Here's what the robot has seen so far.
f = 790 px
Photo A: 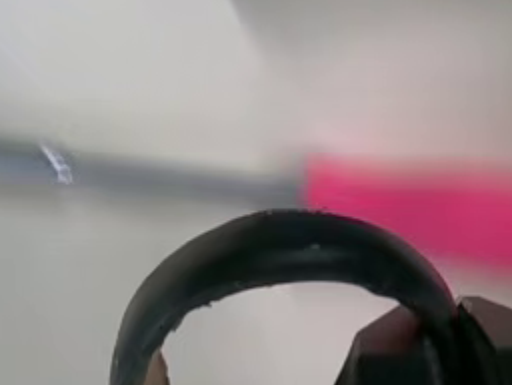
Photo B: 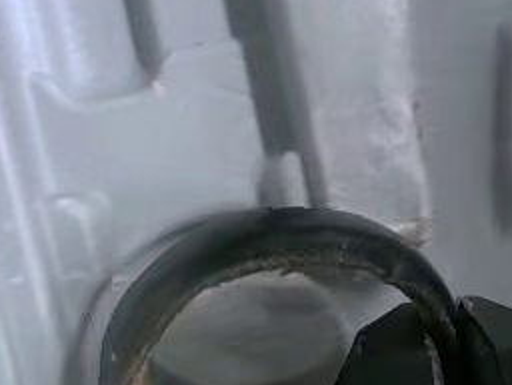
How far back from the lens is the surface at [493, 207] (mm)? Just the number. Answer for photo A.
144
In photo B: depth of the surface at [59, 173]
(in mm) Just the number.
98
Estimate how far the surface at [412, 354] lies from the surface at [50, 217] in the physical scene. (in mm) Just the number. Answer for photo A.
106
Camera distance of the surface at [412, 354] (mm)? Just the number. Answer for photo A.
78
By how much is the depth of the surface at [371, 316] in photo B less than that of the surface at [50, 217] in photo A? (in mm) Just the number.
67
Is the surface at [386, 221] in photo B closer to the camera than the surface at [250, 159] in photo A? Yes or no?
Yes
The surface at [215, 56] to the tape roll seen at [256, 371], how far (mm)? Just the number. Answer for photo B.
40
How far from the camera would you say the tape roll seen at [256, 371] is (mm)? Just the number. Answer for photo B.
100
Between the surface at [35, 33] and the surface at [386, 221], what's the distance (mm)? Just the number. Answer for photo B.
48
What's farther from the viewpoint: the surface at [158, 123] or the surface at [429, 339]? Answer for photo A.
surface at [158, 123]
